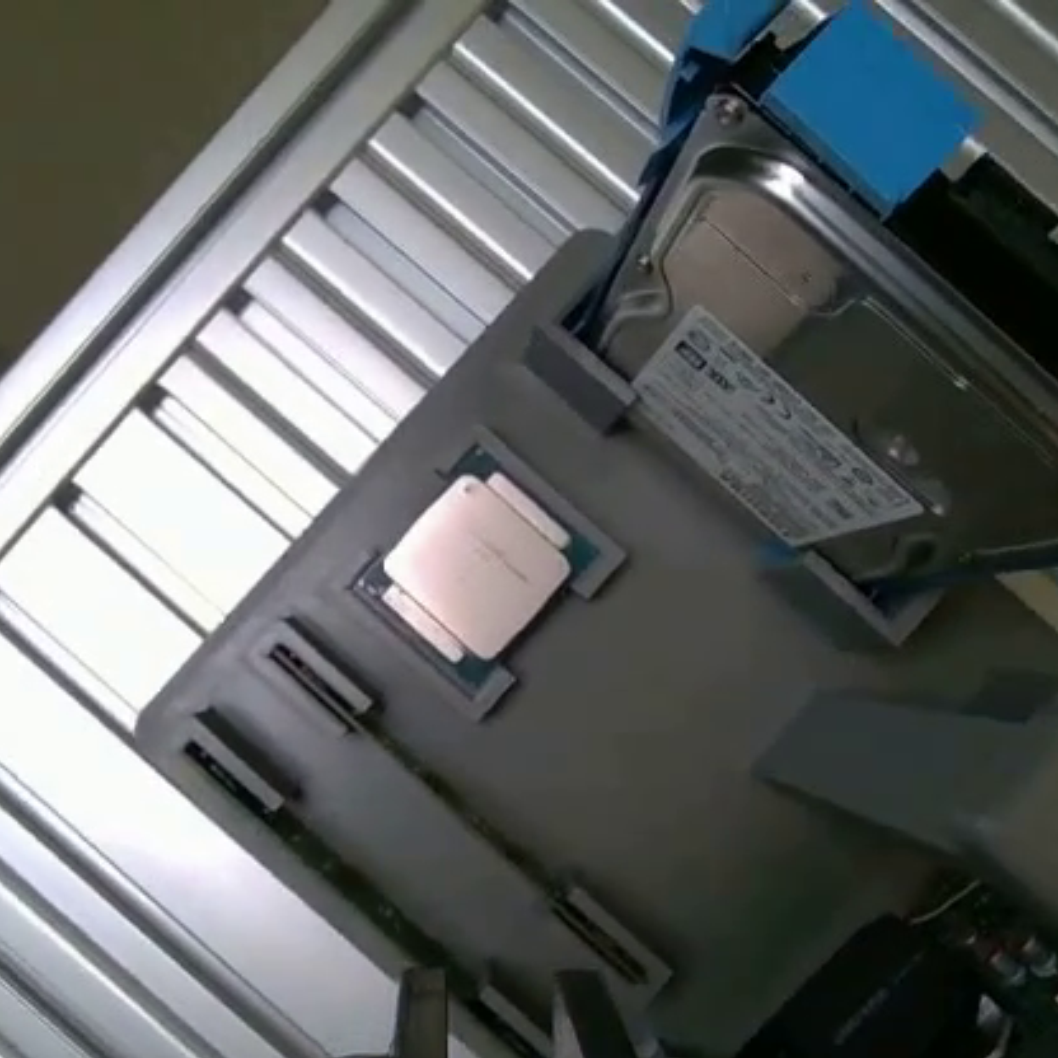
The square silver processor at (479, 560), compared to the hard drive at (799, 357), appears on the left side in the image.
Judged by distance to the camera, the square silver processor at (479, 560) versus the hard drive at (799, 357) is farther.
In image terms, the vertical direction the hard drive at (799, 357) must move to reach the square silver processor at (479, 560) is down.
